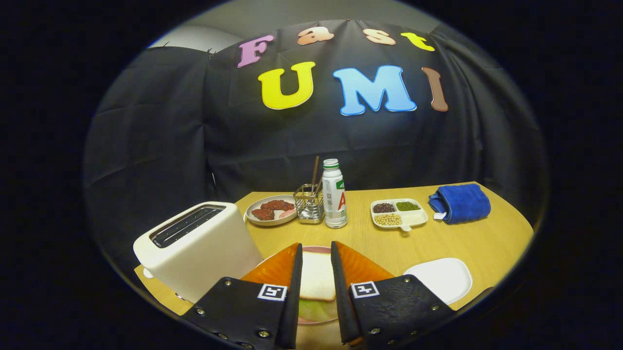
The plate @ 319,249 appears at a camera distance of 30.7 cm.
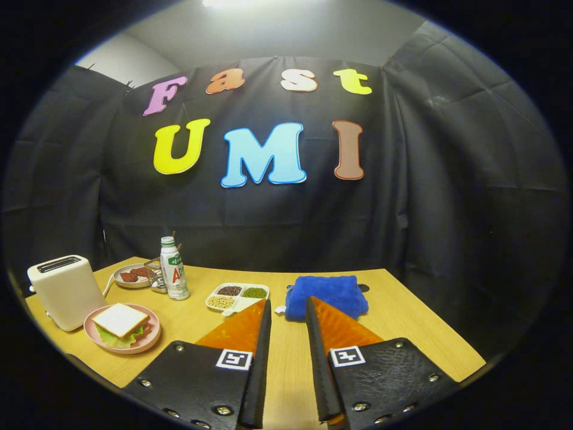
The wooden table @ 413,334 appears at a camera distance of 26.2 cm.
